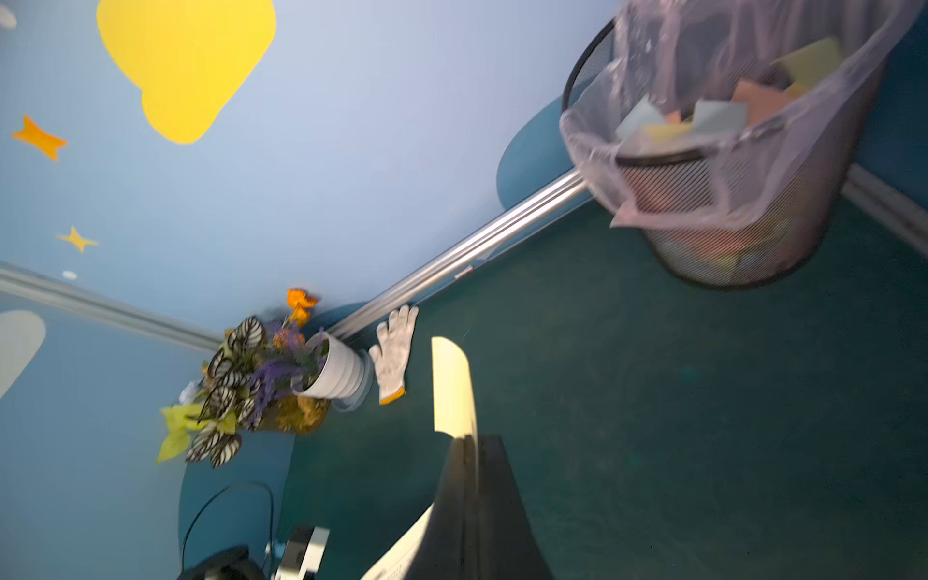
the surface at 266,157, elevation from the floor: 410 mm
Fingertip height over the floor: 387 mm
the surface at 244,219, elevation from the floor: 378 mm
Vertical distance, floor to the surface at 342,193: 297 mm
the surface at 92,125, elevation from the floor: 576 mm
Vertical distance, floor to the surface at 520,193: 84 mm
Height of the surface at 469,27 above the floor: 335 mm
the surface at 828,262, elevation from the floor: 0 mm
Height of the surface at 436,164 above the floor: 228 mm
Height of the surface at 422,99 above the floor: 314 mm
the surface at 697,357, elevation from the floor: 0 mm
